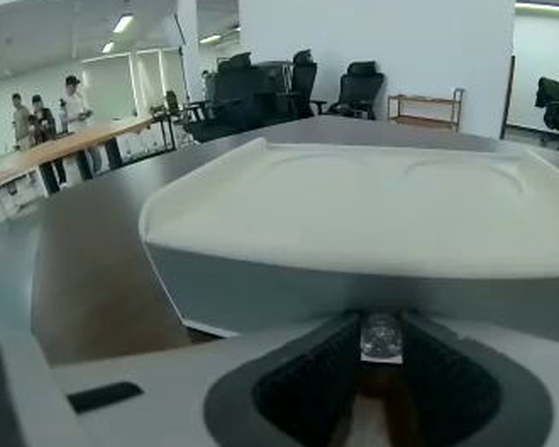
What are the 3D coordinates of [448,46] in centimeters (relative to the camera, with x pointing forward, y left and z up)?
(164.1, -144.9, 167.6)

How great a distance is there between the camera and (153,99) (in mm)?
7657

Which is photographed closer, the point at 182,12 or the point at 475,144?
the point at 475,144

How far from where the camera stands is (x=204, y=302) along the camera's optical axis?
152 mm

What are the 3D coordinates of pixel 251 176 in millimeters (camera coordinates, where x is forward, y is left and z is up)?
(161, 18, 28)

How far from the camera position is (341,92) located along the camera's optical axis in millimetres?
2559

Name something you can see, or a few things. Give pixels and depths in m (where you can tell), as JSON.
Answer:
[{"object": "small clear drawer knob", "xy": [381, 337]}, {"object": "box", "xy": [381, 207], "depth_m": 0.115}]

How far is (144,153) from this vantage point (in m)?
4.080

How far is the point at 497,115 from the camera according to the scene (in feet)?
5.220

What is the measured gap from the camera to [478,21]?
1.324 meters

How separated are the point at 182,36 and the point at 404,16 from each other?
8.753 ft

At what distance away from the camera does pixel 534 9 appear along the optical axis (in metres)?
1.820

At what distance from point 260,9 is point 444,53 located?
9.461 feet

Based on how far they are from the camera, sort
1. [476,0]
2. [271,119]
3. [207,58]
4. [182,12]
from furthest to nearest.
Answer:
[207,58] > [182,12] > [271,119] > [476,0]

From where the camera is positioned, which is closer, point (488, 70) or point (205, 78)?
point (488, 70)

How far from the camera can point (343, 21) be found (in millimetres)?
2330

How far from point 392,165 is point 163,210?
0.431ft

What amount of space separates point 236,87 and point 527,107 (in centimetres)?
483.7
